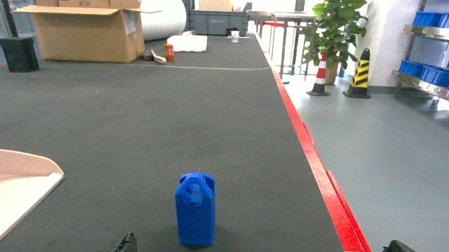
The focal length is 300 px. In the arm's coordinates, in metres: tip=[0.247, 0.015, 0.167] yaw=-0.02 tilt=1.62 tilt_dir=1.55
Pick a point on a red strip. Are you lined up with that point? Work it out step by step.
Red strip: at (333, 199)
Where the gripper would land, going straight down: below the image
Offset right in the image ≈ 0.172 m
Offset up in the image ≈ 0.341 m
Image right, in the arm's axes = (cos(yaw), sin(yaw)) = (cos(-0.02), sin(-0.02)) = (1.000, -0.020)
Image up, in the arm's axes = (-sin(yaw), cos(yaw)) = (0.020, 1.000)
Move = offset right * image right + offset up * image up = 0.172 * (1.000, -0.020) + 0.341 * (0.020, 1.000) = (0.179, 0.338) m
New position = tip + move = (0.247, 0.015) + (0.179, 0.338) = (0.426, 0.353) m
Distance to move = sqrt(0.179^2 + 0.338^2) = 0.382 m
Lined up (within 0.02 m)? 0.382 >= 0.02, so no
